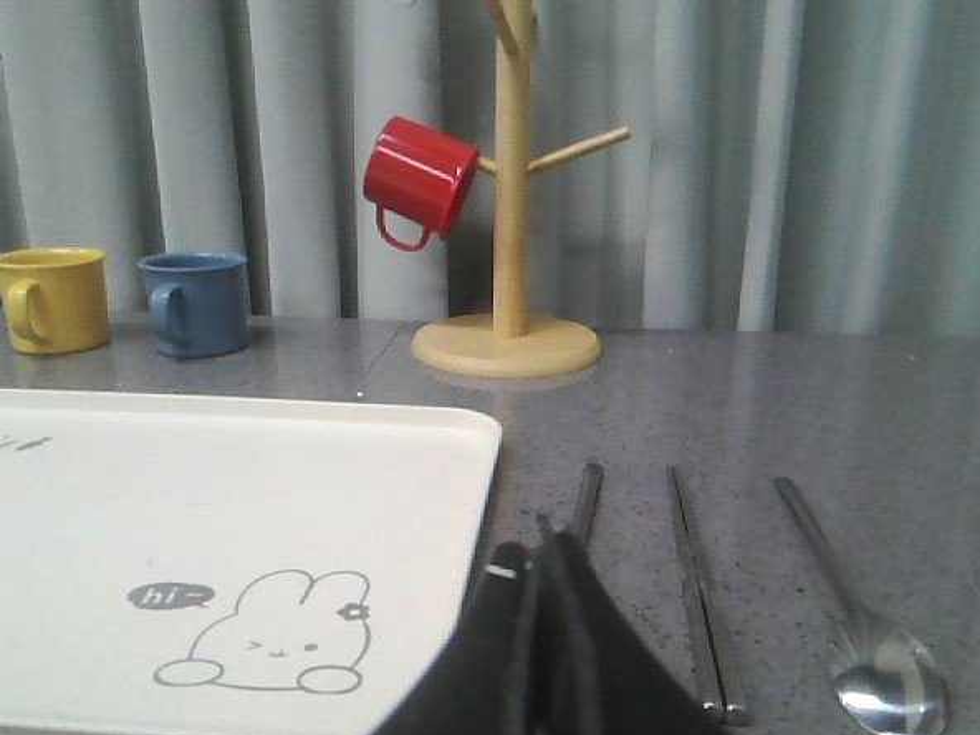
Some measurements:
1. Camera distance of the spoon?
10.7 inches
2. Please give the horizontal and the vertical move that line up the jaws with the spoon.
right by 4.6 inches and down by 4.7 inches
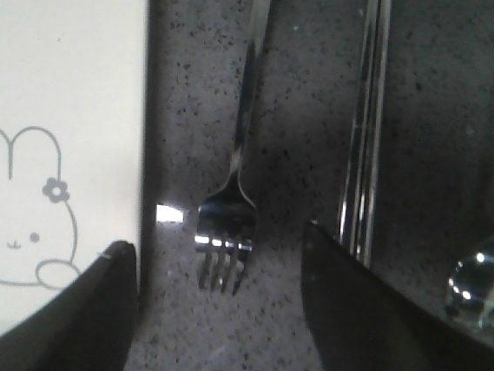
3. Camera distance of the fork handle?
6.9 inches
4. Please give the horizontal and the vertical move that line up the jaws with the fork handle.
right by 0.6 inches and up by 2.6 inches
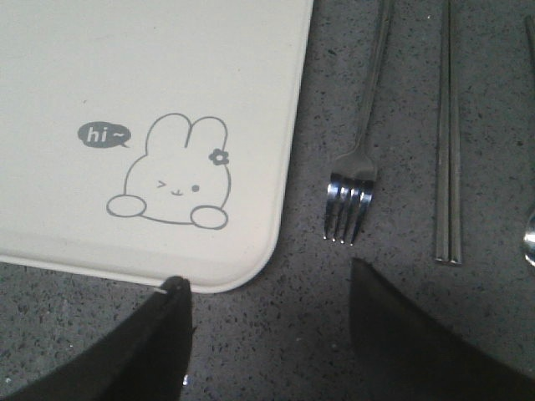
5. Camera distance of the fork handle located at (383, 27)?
11.0 inches
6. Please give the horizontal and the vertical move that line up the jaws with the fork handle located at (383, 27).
right by 3.0 inches and up by 3.0 inches
